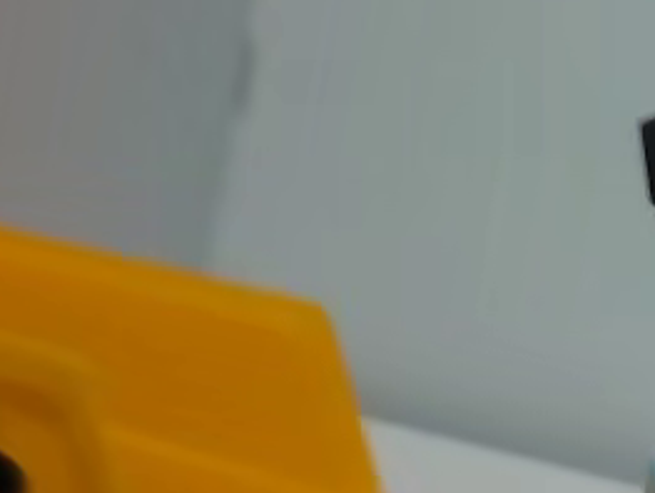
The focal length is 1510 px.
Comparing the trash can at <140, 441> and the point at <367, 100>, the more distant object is the point at <367, 100>.
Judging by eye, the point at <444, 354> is 35 inches from the camera.
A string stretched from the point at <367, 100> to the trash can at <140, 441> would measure 15 inches.
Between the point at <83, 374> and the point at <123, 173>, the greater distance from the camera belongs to the point at <123, 173>.
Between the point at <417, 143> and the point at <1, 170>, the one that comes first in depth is the point at <1, 170>.
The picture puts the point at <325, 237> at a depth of 35 inches.
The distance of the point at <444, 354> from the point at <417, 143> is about 5 inches.
